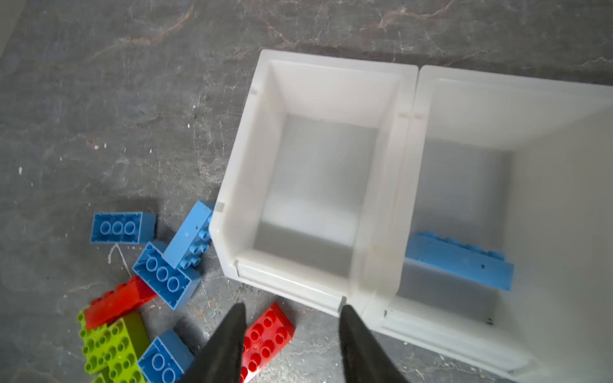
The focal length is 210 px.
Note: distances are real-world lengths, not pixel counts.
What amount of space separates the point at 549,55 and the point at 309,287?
0.309 meters

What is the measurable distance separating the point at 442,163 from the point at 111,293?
13.77 inches

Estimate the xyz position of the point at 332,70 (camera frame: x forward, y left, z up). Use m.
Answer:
(0.161, -0.029, 0.085)

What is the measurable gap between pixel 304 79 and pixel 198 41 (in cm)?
20.5

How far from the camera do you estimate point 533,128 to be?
0.159 m

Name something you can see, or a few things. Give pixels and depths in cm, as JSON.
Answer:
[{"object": "blue brick", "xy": [459, 261], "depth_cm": 16.2}]

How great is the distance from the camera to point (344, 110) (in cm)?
20.5

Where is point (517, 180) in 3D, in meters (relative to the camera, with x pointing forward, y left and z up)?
(0.187, -0.195, 0.009)

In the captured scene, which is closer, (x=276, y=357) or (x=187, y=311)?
(x=276, y=357)

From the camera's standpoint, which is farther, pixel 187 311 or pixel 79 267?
pixel 79 267

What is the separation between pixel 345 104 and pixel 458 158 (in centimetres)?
11.9

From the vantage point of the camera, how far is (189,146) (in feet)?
0.861

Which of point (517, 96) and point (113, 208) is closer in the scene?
point (517, 96)

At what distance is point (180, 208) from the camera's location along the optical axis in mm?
250

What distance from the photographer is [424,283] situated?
0.191m

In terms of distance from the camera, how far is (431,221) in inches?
7.81

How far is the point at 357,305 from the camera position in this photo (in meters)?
0.152

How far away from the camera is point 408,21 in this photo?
240 millimetres
